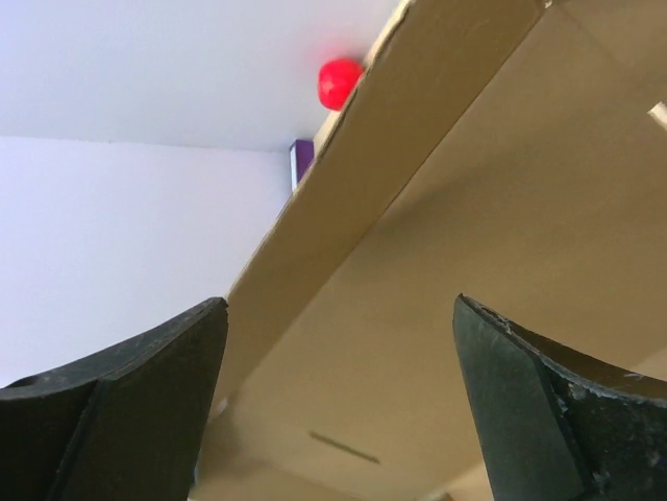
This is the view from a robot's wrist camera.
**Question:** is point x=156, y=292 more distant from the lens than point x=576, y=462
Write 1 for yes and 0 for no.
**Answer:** 1

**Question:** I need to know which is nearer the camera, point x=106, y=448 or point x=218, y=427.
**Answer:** point x=106, y=448

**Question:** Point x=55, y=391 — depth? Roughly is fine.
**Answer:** approximately 65 mm

